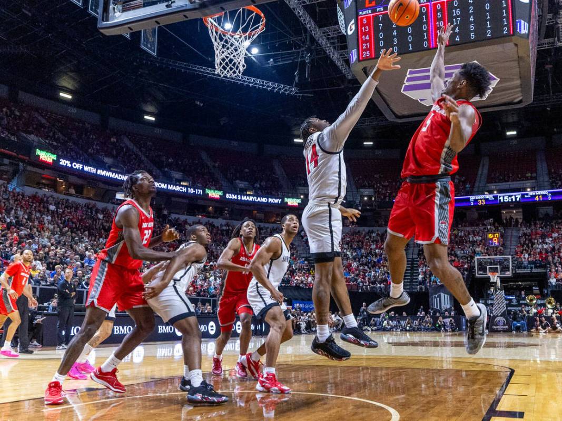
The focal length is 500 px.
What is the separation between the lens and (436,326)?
77.5 ft

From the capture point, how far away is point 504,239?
30995 mm

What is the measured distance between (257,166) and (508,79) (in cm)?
2810

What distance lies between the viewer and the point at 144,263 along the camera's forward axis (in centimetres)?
1993

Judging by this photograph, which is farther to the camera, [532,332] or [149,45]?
[532,332]

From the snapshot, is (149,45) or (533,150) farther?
(533,150)

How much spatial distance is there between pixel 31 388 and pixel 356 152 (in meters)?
33.4

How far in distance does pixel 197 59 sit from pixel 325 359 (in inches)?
766

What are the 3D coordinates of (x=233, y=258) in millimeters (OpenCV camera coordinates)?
(-675, 679, 7010)

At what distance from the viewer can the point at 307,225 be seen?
4.92 meters

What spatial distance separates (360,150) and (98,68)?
1978 centimetres

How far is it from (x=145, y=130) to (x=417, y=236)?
3028 centimetres

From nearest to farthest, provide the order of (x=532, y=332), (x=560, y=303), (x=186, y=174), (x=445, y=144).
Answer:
1. (x=445, y=144)
2. (x=532, y=332)
3. (x=560, y=303)
4. (x=186, y=174)

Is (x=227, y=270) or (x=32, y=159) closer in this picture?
(x=227, y=270)

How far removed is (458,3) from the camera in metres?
7.54

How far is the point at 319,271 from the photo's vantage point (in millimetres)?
4811

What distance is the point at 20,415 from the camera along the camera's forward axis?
418cm

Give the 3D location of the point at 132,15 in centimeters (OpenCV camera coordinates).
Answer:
(-187, -246, 629)

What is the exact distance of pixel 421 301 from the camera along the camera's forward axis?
28.5 m

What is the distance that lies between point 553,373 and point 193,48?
20.3 m

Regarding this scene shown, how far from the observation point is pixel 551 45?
62.7 ft

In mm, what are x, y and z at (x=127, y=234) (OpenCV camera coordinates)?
(-1496, 238, 4845)

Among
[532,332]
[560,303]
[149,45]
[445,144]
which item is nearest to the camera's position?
[445,144]
